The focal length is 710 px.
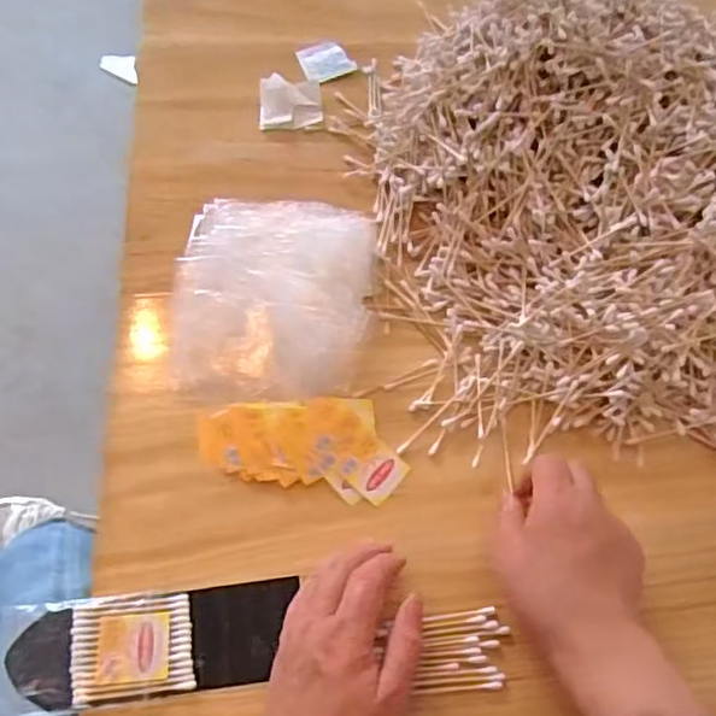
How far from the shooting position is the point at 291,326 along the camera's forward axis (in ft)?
1.773

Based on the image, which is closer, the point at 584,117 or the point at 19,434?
the point at 584,117

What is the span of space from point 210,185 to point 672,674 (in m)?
0.509

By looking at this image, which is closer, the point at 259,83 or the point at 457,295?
the point at 457,295

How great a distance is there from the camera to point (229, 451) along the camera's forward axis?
507 mm

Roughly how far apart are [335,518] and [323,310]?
15.8cm

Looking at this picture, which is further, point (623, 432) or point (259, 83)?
point (259, 83)

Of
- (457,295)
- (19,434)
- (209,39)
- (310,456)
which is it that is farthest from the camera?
(19,434)

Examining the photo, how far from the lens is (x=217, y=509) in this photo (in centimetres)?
49.1

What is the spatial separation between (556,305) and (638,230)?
9.3 cm

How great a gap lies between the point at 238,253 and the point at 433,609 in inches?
11.94

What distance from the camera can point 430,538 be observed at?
490 mm

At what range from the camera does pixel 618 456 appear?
1.702 ft

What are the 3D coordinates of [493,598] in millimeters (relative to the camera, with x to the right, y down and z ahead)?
(89, 158, 467)

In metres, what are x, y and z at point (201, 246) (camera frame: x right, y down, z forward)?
(-0.125, -0.089, 0.570)

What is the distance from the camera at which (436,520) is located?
19.52 inches

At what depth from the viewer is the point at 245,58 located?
70.7cm

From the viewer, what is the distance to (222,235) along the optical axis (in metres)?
0.579

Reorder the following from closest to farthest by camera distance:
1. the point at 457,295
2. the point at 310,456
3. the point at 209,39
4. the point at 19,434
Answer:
the point at 310,456 → the point at 457,295 → the point at 209,39 → the point at 19,434

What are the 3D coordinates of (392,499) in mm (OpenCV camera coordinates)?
(24, 100, 503)

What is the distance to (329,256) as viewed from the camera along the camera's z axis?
56.1cm

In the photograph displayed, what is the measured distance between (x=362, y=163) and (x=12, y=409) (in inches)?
29.96

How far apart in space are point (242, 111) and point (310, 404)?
12.37 inches
